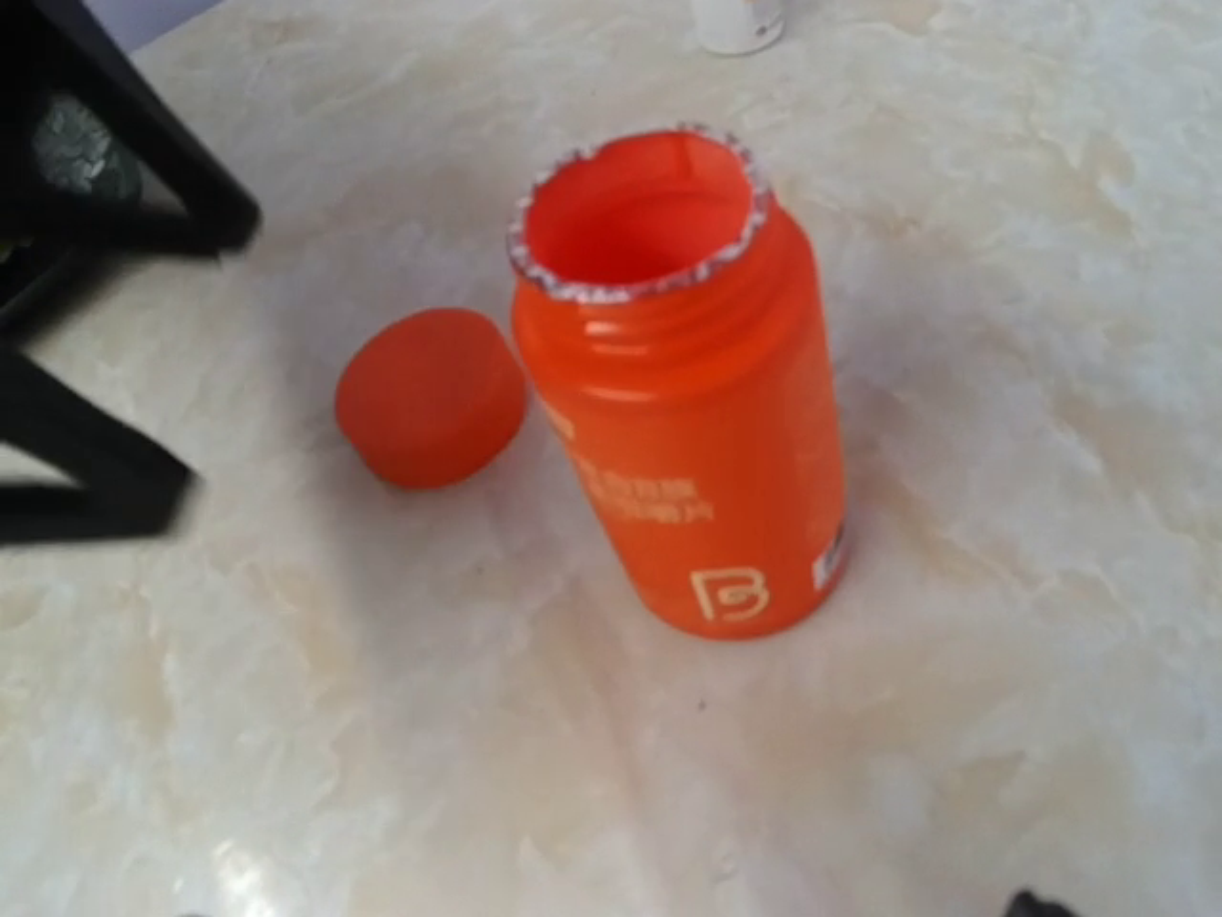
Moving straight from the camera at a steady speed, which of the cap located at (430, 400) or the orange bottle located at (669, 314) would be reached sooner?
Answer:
the orange bottle
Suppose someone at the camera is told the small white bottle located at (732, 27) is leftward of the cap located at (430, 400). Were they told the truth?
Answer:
no
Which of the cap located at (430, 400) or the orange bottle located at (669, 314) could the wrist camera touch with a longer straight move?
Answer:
the cap
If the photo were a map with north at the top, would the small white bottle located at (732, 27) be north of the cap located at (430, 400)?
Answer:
yes
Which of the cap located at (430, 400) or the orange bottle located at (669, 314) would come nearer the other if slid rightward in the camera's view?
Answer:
the cap
